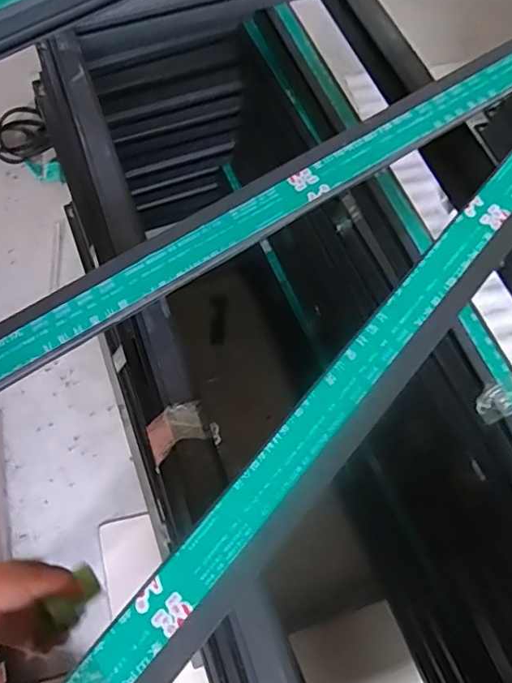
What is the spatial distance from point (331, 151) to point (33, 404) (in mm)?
1042

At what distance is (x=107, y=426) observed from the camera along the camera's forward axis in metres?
1.34

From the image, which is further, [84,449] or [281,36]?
[84,449]

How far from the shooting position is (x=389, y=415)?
1.18m

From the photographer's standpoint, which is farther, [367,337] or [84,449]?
[84,449]

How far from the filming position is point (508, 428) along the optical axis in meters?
0.73

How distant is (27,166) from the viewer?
1628 mm

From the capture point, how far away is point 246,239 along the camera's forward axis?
623 millimetres

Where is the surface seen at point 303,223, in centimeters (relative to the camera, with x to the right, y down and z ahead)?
(8.7, -25.5, 118.1)

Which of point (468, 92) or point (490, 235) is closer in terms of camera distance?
point (490, 235)

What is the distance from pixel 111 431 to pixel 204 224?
2.831ft

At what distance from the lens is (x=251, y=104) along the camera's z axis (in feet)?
4.14

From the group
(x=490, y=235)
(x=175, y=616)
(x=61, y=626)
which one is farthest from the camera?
(x=490, y=235)

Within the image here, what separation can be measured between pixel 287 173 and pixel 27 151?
128.5 cm

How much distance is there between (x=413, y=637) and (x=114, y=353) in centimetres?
89.0

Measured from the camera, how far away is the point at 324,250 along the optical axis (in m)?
1.15

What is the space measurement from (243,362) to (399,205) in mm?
734

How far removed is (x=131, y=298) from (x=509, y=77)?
0.58m

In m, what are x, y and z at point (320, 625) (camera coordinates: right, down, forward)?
(0.129, 0.634, 1.250)

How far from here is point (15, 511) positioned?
4.105 feet

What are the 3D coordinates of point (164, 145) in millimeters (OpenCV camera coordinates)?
(-231, -472, 1260)

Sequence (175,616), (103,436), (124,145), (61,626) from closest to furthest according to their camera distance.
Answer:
(175,616) < (61,626) < (124,145) < (103,436)

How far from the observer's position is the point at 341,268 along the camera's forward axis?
3.773 ft
